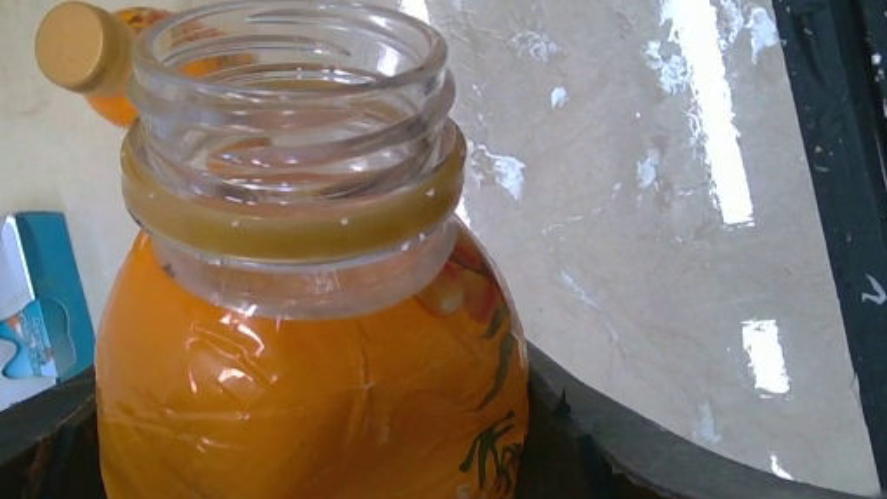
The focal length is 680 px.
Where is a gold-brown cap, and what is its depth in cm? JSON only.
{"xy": [80, 44], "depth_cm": 30.1}
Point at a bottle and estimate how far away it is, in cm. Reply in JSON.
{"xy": [313, 362], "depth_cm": 7.2}
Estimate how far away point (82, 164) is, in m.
0.44
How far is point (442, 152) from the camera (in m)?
0.07
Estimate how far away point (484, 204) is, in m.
0.37
